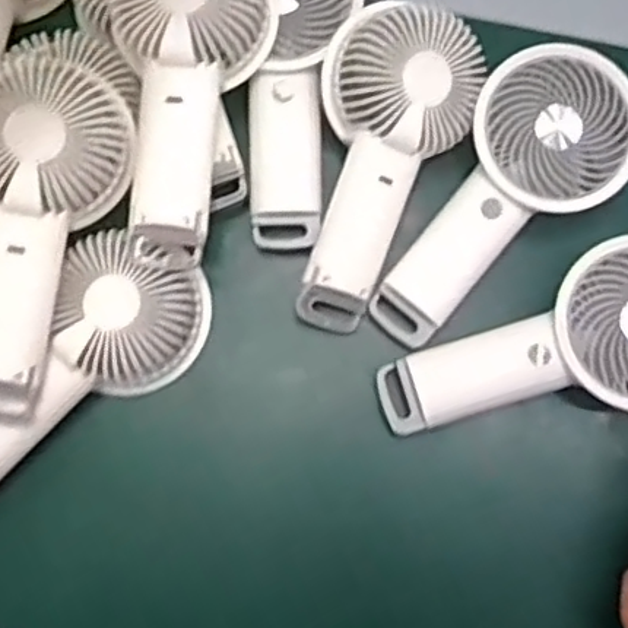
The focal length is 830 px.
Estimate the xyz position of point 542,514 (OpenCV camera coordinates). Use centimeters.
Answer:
(12.5, 10.9, 45.8)

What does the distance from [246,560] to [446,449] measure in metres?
0.12

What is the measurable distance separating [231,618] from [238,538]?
41mm

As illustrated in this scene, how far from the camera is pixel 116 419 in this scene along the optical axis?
18.40 inches

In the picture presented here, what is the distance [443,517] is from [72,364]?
0.21 m

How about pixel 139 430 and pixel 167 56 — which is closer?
pixel 167 56

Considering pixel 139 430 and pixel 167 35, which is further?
pixel 139 430

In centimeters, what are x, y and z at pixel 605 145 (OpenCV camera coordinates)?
(15.9, -9.2, 44.5)

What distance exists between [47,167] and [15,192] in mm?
20

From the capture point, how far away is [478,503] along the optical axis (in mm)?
460

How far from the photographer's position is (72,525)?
1.518 ft

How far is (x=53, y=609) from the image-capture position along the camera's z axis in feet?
1.50

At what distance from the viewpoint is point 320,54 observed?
0.45 m

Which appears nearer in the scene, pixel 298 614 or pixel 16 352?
pixel 16 352

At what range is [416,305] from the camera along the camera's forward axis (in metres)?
0.45

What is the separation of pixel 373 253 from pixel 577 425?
0.15m

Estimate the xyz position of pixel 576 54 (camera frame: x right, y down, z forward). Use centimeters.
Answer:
(14.3, -14.1, 44.2)

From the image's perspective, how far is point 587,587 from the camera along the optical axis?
453 mm

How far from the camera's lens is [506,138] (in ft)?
1.45

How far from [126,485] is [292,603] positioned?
11.1cm

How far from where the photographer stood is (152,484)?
1.531 ft
